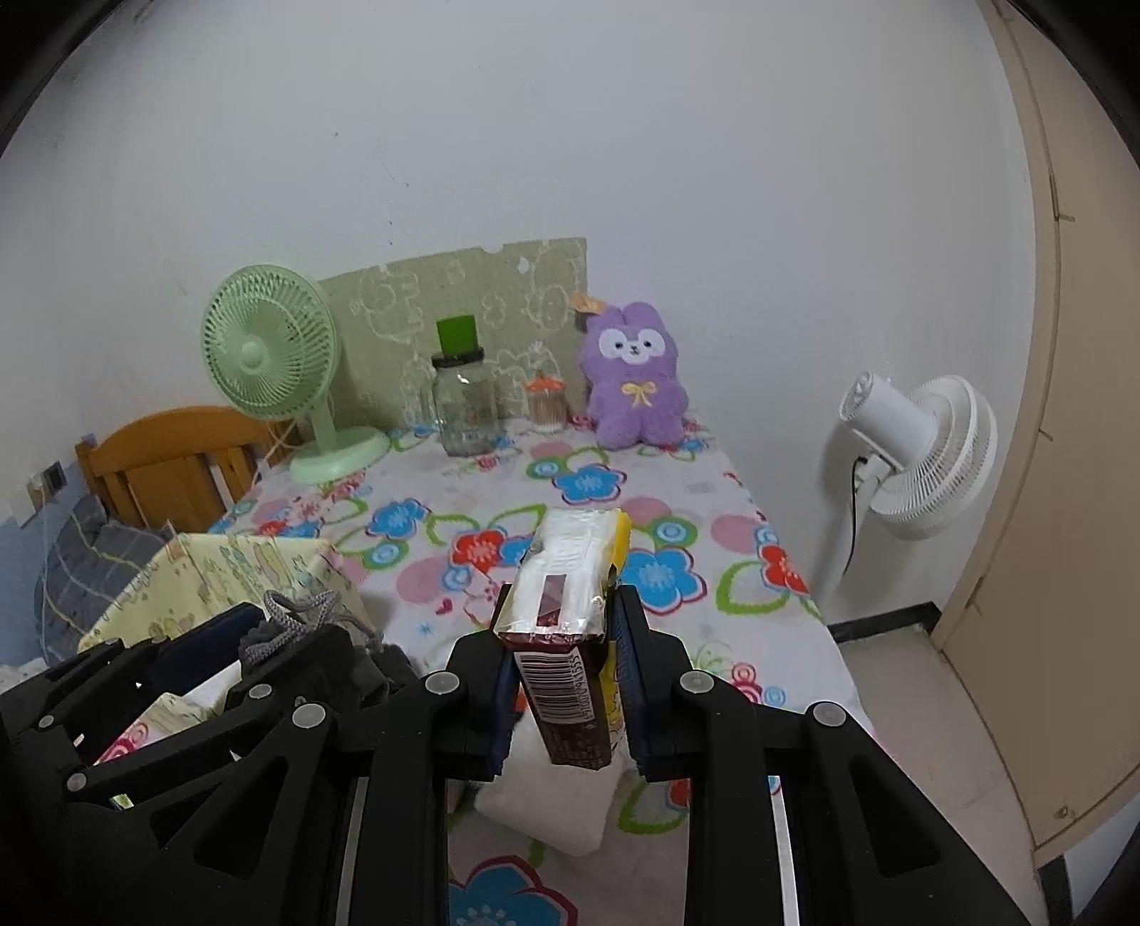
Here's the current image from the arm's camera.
- To avoid crossing, the arm entering from the image's left edge should take which object, the purple plush rabbit near [627, 358] or the white fan near [932, 439]? Format: JSON
- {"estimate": "the purple plush rabbit"}
- Which horizontal direction in the image must a gripper holding the purple plush rabbit near [627, 358] go to deliver it to the white fan near [932, 439], left or right? Format: JSON
- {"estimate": "right"}
- Which way does the yellow patterned fabric box near [204, 573] travel if it's shoved outward, away from the photo's middle, right or left? Format: JSON
- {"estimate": "left"}
